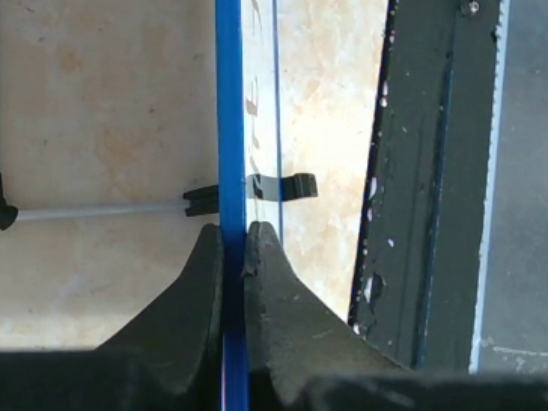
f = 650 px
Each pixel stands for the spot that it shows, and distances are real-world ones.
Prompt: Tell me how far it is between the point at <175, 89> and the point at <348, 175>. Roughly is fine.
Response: ~5 inches

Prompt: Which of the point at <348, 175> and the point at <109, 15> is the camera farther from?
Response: I think the point at <348, 175>.

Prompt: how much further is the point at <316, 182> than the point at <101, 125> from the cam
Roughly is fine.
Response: The gap is 2 inches.

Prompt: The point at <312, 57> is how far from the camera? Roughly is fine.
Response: Around 16 inches.

